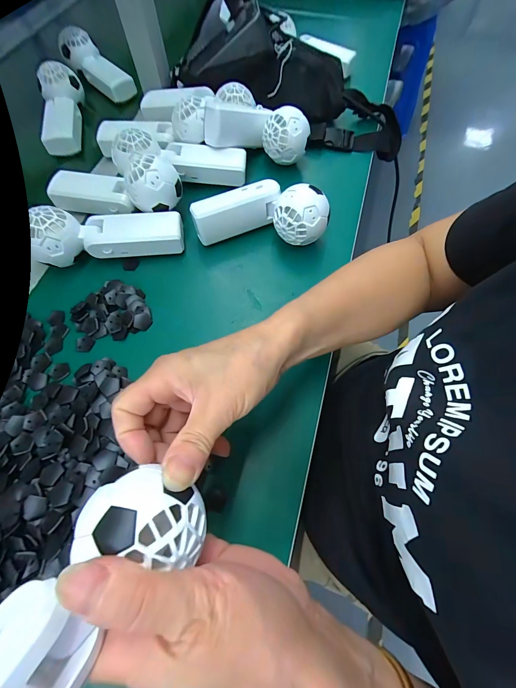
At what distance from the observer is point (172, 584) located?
118 millimetres

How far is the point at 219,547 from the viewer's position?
0.572 feet

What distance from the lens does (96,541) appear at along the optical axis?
0.407ft

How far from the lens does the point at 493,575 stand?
0.394 feet

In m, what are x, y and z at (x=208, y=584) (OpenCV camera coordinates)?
(-0.021, 0.104, 0.123)

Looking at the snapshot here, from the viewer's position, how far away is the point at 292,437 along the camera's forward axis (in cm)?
28.3

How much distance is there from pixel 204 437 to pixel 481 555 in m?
0.140

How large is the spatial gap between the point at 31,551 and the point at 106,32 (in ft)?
2.488

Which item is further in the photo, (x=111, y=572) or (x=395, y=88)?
(x=395, y=88)

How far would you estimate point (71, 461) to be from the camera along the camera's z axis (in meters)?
0.244

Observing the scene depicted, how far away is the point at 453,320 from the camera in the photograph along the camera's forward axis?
0.610ft

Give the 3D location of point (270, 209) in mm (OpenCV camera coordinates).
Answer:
(15, -163, 345)

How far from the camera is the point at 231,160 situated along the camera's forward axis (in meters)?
0.374

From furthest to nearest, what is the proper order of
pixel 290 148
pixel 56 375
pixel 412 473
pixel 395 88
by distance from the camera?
pixel 395 88
pixel 290 148
pixel 56 375
pixel 412 473

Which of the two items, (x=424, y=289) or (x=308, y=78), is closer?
(x=424, y=289)

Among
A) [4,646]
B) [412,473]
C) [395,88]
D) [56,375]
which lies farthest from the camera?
[395,88]

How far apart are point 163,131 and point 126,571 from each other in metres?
0.494

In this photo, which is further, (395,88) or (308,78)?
(395,88)

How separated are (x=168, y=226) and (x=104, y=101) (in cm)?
43.1

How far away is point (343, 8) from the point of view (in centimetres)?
61.5

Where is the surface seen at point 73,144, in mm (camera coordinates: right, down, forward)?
(-276, -298, 427)

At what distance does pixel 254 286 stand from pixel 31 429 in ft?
0.847

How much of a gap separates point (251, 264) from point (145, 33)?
0.381 m
